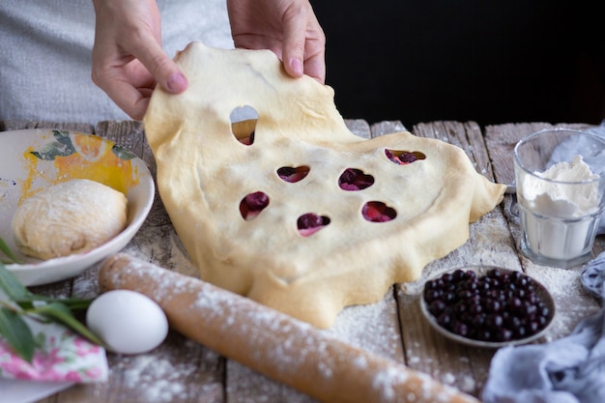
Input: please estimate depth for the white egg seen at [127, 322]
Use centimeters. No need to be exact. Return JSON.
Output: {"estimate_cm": 80}
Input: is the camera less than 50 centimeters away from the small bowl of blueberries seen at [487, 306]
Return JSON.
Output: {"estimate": false}
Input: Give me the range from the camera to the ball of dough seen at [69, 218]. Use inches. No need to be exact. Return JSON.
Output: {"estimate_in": 34}
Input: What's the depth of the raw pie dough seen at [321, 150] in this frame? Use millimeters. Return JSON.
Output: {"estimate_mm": 971}
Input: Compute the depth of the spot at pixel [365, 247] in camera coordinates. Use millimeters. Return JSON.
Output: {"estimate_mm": 847}
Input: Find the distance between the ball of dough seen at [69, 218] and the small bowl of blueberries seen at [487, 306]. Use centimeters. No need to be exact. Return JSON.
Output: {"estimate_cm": 32}
